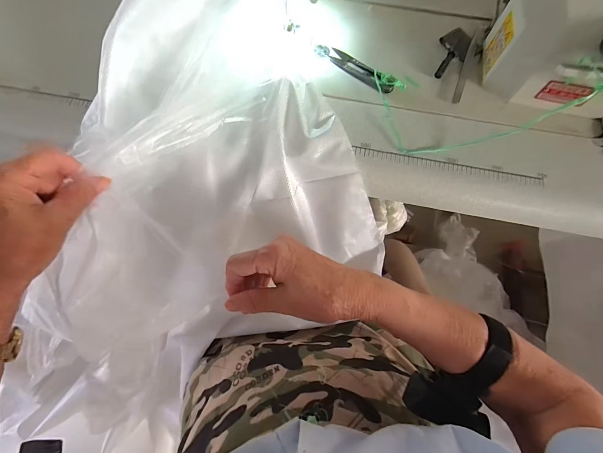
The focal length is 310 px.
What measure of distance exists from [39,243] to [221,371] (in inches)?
9.86

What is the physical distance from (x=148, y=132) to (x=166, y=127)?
0.055 ft

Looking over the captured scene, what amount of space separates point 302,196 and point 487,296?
0.56m

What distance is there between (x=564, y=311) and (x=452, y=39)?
0.53 metres

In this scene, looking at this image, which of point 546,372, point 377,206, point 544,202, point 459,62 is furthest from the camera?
point 377,206

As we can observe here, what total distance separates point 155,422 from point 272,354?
0.46 m

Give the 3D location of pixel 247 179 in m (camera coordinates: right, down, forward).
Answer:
(-0.061, -0.053, 0.347)

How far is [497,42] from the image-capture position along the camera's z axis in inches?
14.28

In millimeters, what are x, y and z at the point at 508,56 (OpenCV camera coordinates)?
(230, -189, 341)

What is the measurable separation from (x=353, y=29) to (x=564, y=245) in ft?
1.82

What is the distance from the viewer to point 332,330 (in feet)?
1.42

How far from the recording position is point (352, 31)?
0.41 metres

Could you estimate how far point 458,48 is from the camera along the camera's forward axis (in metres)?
0.39

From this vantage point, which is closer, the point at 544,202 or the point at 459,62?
the point at 544,202

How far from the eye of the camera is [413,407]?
27.4 centimetres

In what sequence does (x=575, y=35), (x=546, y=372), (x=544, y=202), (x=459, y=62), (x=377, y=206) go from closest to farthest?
(x=546, y=372)
(x=575, y=35)
(x=544, y=202)
(x=459, y=62)
(x=377, y=206)

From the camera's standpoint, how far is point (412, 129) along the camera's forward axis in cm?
35.9

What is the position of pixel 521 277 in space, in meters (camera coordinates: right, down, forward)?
(0.626, 0.145, 0.874)

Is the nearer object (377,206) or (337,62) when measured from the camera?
(337,62)

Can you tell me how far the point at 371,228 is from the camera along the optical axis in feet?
1.33

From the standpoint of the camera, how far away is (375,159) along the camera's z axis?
0.35 m

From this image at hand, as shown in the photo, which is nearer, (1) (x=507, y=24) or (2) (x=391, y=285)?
(2) (x=391, y=285)

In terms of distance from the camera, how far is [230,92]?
32.6 centimetres
